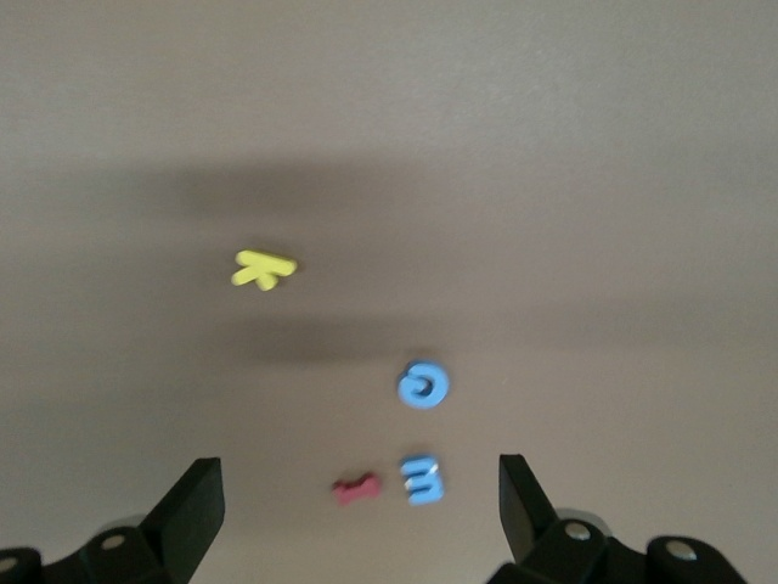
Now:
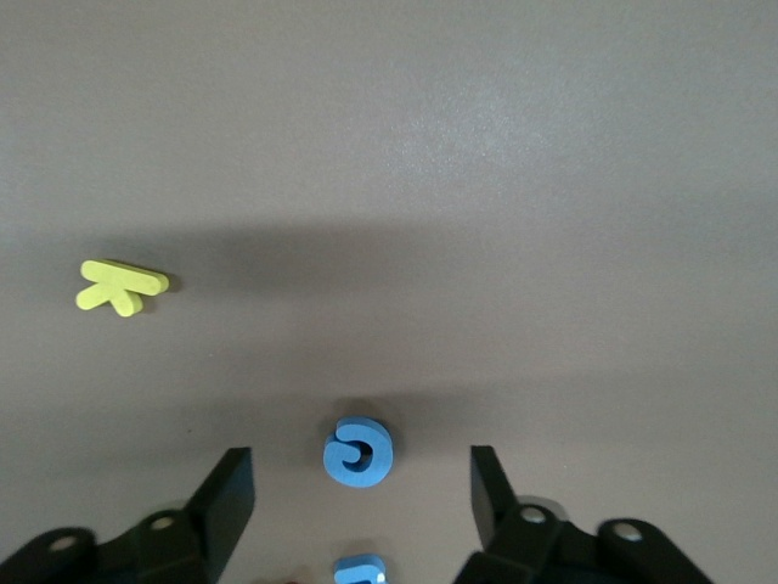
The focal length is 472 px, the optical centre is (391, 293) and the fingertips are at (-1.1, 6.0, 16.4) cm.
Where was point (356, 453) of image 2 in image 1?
[421, 385]
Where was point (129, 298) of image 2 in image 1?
[268, 278]
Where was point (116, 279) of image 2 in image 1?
[260, 264]
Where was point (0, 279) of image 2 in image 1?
[177, 263]
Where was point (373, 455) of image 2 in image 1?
[434, 386]
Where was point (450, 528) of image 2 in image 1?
[493, 432]
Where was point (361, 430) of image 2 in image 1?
[426, 369]
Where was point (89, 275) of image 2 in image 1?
[241, 261]
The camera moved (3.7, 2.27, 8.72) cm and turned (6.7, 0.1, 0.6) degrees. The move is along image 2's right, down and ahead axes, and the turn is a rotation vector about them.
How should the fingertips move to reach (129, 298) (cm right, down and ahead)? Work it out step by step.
Match in image 1: (268, 278)
Lens distortion: small
With the camera's turn undone = (268, 278) rotated by (-6.7, -0.1, -0.6) degrees = (267, 335)
Shift in x = 267 − 129 = 138 px
Pixels from centre = 267 − 391 = -124 px
Depth = (focal length × move right − pixels from centre × move ahead) ÷ shift = (472 × 3.7 − (-124) × 8.72) ÷ 138 = (1746.4 − (-1081.28)) ÷ 138 = 2827.68 ÷ 138 = 20.5 cm
Right of the camera = (x − centre x) × depth ÷ focal length = (129 − 391) × 20.5 ÷ 472 = -11.4 cm
Down from the camera = (y − centre y) × depth ÷ focal length = (298 − 293) × 20.5 ÷ 472 = 0.2 cm
From the fingertips = (right, down, depth) − fingertips = (-11.4, 0.2, 20.5) − (-1.1, 6.0, 16.4) = (-10.3, -5.8, 4.1) cm
Between the fingers? no
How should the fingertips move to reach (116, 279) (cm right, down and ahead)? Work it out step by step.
Match in image 1: (260, 264)
Lens distortion: small
With the camera's turn undone = (260, 264) rotated by (-6.7, -0.1, -0.6) degrees = (259, 321)
Shift in x = 259 − 116 = 143 px
Pixels from centre = 259 − 391 = -132 px
Depth = (focal length × move right − pixels from centre × move ahead) ÷ shift = (472 × 3.7 − (-132) × 8.72) ÷ 143 = (1746.4 − (-1151.04)) ÷ 143 = 2897.44 ÷ 143 = 20.3 cm
Right of the camera ≈ -12.0 cm
Down from the camera ≈ -0.6 cm
From the fingertips = (right, down, depth) − fingertips = (-12.0, -0.6, 20.3) − (-1.1, 6.0, 16.4) = (-10.9, -6.6, 3.9) cm
Between the fingers? no
